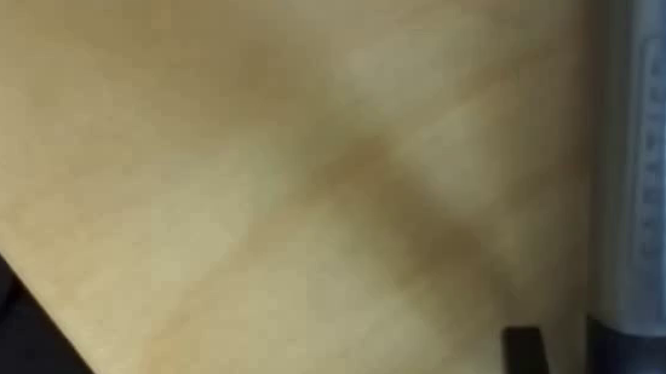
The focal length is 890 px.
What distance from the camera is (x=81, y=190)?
17.3 cm

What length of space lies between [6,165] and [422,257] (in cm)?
7.7

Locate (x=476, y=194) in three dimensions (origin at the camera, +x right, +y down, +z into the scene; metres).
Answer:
(0.027, 0.001, 0.166)

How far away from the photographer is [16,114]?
6.70 inches

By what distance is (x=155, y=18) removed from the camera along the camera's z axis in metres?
0.164

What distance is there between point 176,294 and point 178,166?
25 millimetres

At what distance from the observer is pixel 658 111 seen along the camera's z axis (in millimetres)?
135

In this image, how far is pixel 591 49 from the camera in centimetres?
15.8

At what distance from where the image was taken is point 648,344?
0.471 feet

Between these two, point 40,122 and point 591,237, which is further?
point 40,122

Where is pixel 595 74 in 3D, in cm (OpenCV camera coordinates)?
(4.8, -2.1, 15.9)

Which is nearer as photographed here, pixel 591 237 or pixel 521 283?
pixel 591 237

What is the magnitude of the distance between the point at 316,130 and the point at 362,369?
1.93 inches

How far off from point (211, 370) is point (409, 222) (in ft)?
0.164

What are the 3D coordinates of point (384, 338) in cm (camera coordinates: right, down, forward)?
(1.0, 3.0, 17.5)

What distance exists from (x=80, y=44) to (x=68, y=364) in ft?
3.008

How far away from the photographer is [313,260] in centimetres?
17.2

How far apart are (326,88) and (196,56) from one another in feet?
0.076

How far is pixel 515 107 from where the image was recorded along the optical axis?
0.162 metres

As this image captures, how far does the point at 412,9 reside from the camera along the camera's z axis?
160 mm
